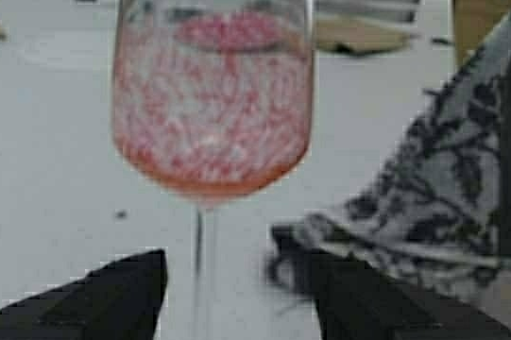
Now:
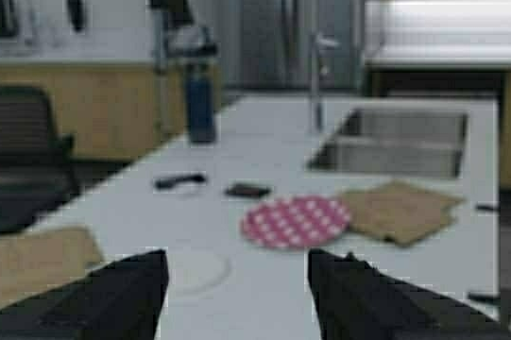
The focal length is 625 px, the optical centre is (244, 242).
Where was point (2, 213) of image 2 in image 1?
out of view
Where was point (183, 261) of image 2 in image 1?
[102, 41]
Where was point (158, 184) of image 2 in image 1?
out of view
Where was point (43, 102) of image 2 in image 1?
out of view
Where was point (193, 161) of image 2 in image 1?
out of view
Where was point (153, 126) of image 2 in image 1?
hidden
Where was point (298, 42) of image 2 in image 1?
out of view
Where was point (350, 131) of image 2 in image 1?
out of view
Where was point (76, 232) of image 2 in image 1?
out of view
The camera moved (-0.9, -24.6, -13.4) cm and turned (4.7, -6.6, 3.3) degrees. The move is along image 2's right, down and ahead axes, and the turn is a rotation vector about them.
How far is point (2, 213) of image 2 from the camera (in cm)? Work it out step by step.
Same point in image 1: out of view, so can't triangulate
Estimated depth ≈ 215.5 cm
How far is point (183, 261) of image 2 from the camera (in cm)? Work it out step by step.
Same point in image 1: (102, 41)
Lens distortion: small
Without the rotation = (102, 41) rotated by (-4.7, 6.6, -3.3) degrees = (169, 106)
Parallax in y = 106 - 261 = -155 px
Pixels from centre = 106 - 242 = -136 px
Depth = (focal length * move down - pixels from centre * move ahead) / parallax = (625 * (-24.6) - (-136) * (-13.4)) / (-155) = (-15375 - 1822.4) / (-155) = -17197.4 / (-155) = 111.0 cm
